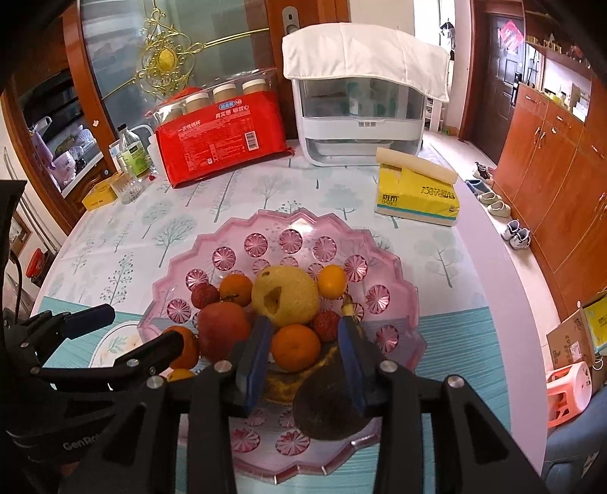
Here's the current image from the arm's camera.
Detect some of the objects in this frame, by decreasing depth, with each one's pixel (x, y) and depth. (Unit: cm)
clear plastic bottle: [134, 155]; 49.3 cm
red paper cup package: [242, 123]; 41.8 cm
yellow tissue pack: [403, 192]; 30.8 cm
orange tangerine: [236, 288]; 23.7 cm
orange tangerine: [332, 282]; 23.0 cm
yellow pear: [287, 295]; 21.4 cm
red apple: [221, 325]; 19.3 cm
orange tangerine: [296, 347]; 19.1 cm
pink plastic fruit tray: [267, 445]; 14.3 cm

